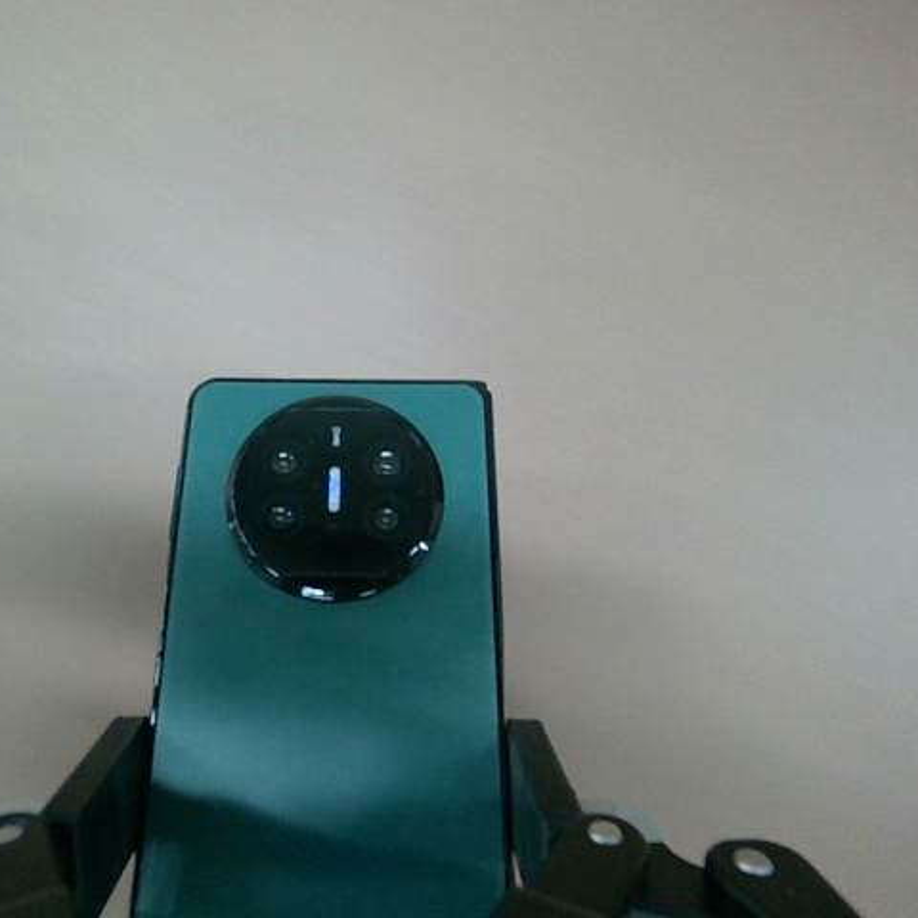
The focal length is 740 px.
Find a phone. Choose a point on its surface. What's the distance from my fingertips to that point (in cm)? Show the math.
Where the fingertips would meet: at (326, 747), depth ≈ 16.4 cm
Phone: at (331, 764), depth ≈ 14.1 cm
Forward = object depth - fingertip depth = 14.1 - 16.4 = -2.3 cm
Right of the fingertips ≈ 0.2 cm
Down from the fingertips ≈ -0.6 cm
Total distance = √(forward² + right² + down²) = √((-2.3)² + 0.2² + (-0.6)²) = 2.4 cm
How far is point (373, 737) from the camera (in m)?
0.14
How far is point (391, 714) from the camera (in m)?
0.14
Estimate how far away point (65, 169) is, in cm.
20.8
